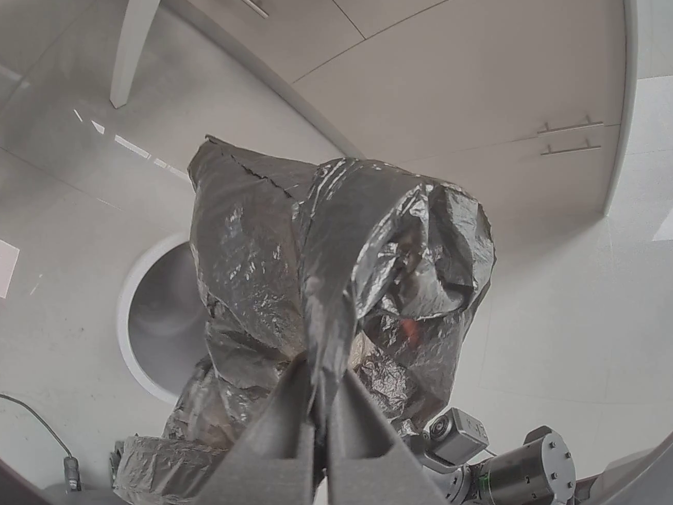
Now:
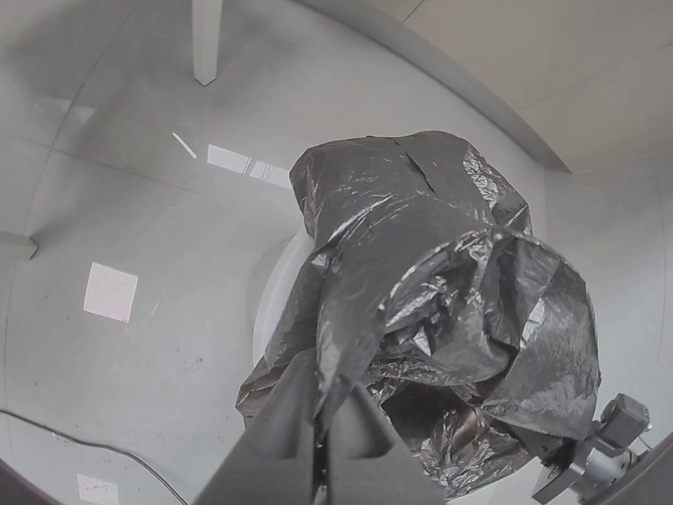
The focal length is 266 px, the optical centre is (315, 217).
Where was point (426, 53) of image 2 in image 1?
[311, 108]
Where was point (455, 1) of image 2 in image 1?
[332, 80]
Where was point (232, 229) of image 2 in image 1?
[118, 230]
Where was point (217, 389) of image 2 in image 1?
[92, 354]
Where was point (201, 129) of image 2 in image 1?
[107, 146]
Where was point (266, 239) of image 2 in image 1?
[142, 241]
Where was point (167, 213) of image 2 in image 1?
[70, 210]
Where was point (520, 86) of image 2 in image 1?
[380, 150]
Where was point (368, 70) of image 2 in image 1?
[257, 114]
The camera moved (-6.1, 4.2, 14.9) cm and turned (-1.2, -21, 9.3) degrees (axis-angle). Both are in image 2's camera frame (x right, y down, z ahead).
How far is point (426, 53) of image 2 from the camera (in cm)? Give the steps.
Match in image 1: (311, 108)
Lens distortion: too large to triangulate
Estimated depth ≈ 53.0 cm
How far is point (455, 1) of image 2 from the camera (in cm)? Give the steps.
Match in image 1: (332, 80)
Lens distortion: too large to triangulate
Estimated depth ≈ 34.9 cm
